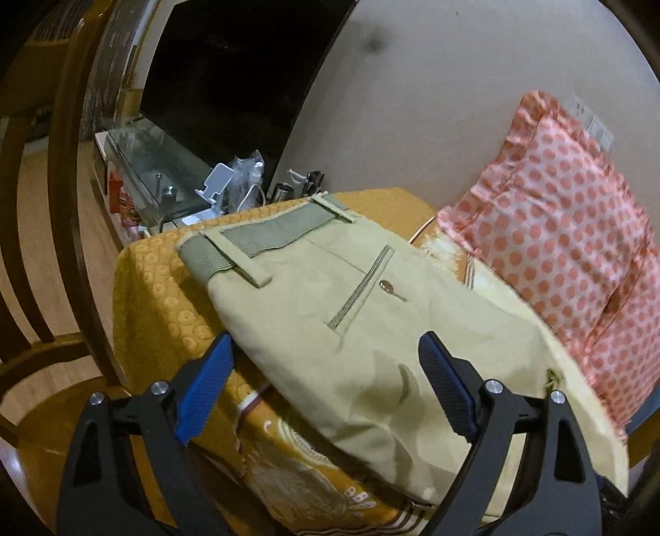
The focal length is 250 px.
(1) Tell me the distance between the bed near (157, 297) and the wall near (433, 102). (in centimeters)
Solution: Straight line: 70 centimeters.
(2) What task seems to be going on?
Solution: The gripper seems to be handling or folding a piece of clothing.
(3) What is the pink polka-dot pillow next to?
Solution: The pink polka-dot pillow is next to the pale khaki garment.
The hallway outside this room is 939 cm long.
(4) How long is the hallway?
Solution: 939 cm
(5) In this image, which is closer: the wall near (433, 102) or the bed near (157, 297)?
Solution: The bed is in front.
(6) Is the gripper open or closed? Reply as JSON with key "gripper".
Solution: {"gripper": "open"}
